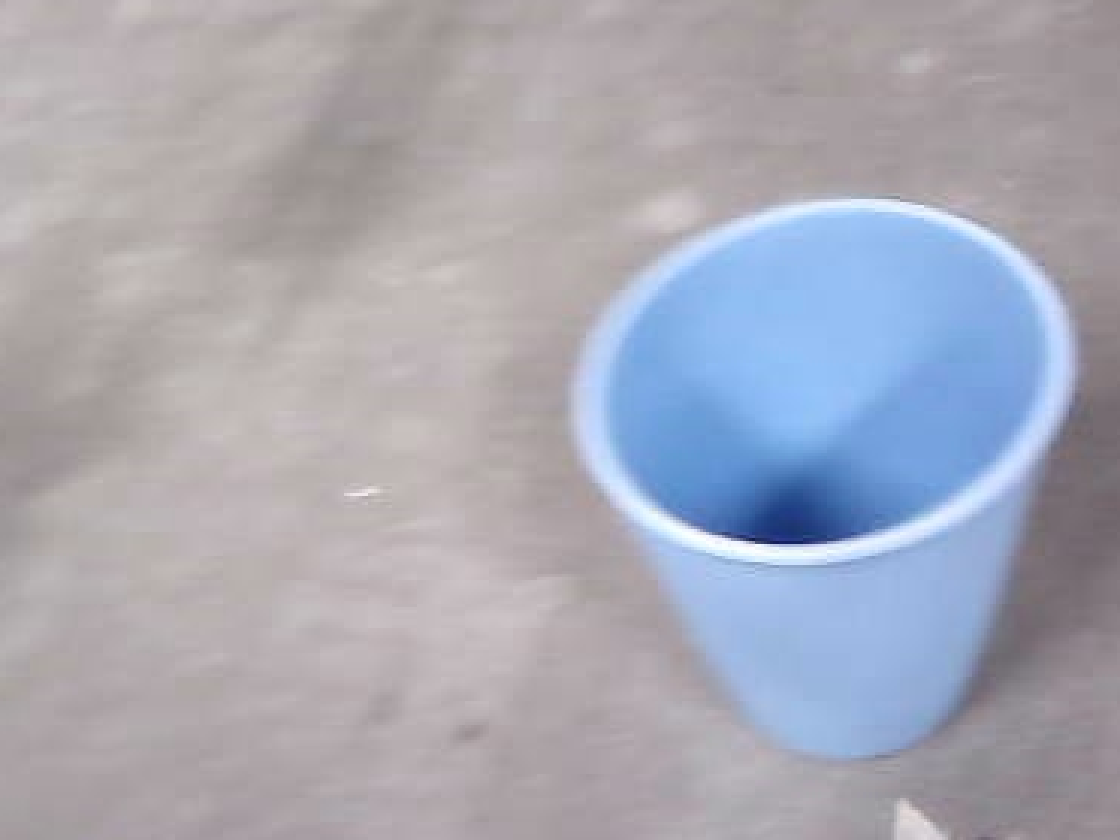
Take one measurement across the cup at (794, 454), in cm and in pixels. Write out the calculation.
Physical size: about 8.6 cm
Edge pixels: (574, 379), (1023, 533)
Apparent size = sqrt((1023 - 574)^2 + (533 - 379)^2) = 475 px
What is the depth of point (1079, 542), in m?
0.33
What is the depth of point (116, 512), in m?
0.42
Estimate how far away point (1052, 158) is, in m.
0.39
